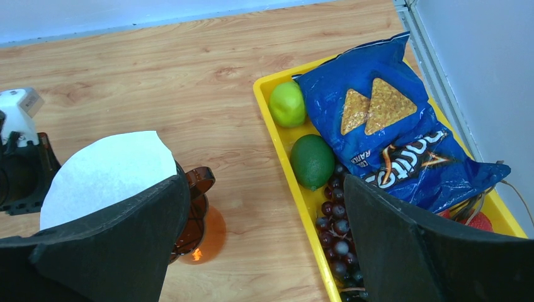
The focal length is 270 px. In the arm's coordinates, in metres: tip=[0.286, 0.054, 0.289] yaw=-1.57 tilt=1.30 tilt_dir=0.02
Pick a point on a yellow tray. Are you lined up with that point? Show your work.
Yellow tray: at (507, 226)
Where the gripper would land if it went straight down: (276, 237)
Error right in the picture: about 0.286 m
Error up in the picture: about 0.003 m
Picture right, in the arm's axes = (cos(yaw), sin(yaw)) = (cos(-1.57), sin(-1.57)) = (0.001, -1.000)
Picture up, in the arm's axes = (-sin(yaw), cos(yaw)) = (1.000, 0.001)
Move = error right * picture right + error up * picture up = 0.286 * (0.001, -1.000) + 0.003 * (1.000, 0.001) = (0.003, -0.286) m
Target = tip + move = (0.286, 0.054) + (0.003, -0.286) = (0.289, -0.232) m
Length of the move = sqrt(0.003^2 + (-0.286)^2) = 0.286 m
Lined up (within 0.02 m)? 0.286 >= 0.02, so no
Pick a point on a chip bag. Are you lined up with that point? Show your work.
Chip bag: at (371, 113)
Where the gripper would land if it went straight down: (276, 237)
Error right in the picture: about 0.127 m
Error up in the picture: about 0.133 m
Picture right, in the arm's axes = (cos(yaw), sin(yaw)) = (cos(-1.57), sin(-1.57)) = (0.001, -1.000)
Picture up, in the arm's axes = (-sin(yaw), cos(yaw)) = (1.000, 0.001)
Move = error right * picture right + error up * picture up = 0.127 * (0.001, -1.000) + 0.133 * (1.000, 0.001) = (0.133, -0.127) m
Target = tip + move = (0.286, 0.054) + (0.133, -0.127) = (0.419, -0.073) m
Length of the move = sqrt(0.133^2 + (-0.127)^2) = 0.184 m
Lined up (within 0.02 m)? 0.184 >= 0.02, so no
